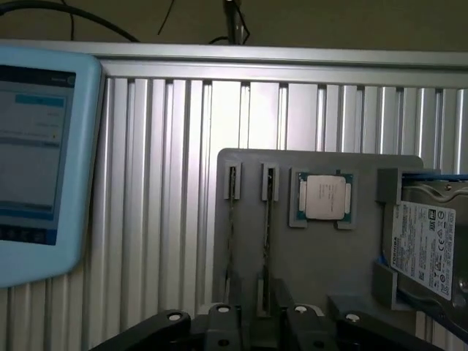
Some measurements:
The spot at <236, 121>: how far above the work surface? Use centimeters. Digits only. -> 0.0
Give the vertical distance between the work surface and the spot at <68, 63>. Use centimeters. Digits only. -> 3.5
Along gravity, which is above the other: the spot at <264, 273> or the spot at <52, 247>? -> spot at <52, 247>
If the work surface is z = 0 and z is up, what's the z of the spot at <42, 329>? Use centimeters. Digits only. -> 0.0
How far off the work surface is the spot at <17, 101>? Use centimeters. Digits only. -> 3.2
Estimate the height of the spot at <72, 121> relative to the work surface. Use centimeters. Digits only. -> 3.5
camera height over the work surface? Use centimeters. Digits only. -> 30.0
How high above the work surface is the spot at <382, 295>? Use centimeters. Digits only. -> 3.1
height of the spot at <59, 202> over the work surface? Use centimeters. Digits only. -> 3.6
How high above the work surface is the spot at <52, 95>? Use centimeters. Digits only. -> 3.3
